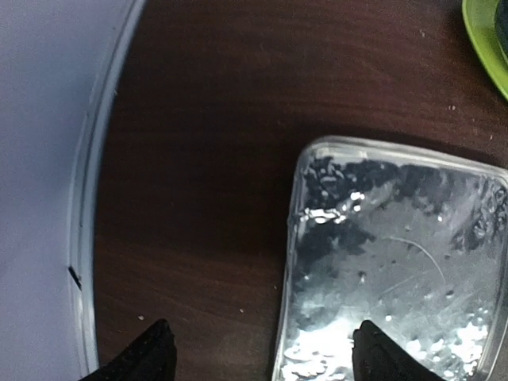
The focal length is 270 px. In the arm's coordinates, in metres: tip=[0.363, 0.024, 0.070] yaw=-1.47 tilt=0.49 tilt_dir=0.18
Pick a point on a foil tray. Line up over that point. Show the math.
Foil tray: pixel (398, 240)
Spot straight below the gripper: (267, 290)
Gap right in the image ≈ 0.083 m
Gap up in the image ≈ 0.031 m
Image right, in the arm's axes = (cos(yaw), sin(yaw)) = (cos(-1.47), sin(-1.47)) = (0.101, -0.995)
Image up, in the arm's axes = (-sin(yaw), cos(yaw)) = (0.995, 0.101)
Move = gap right · image right + gap up · image up = 0.083 · (0.101, -0.995) + 0.031 · (0.995, 0.101) = (0.039, -0.079) m
New position = tip + move = (0.363, 0.024) + (0.039, -0.079) = (0.402, -0.055) m
Distance to move = √(0.039² + (-0.079)²) = 0.088 m
Lined up already (within 0.02 m)? 0.088 ≥ 0.02, so no
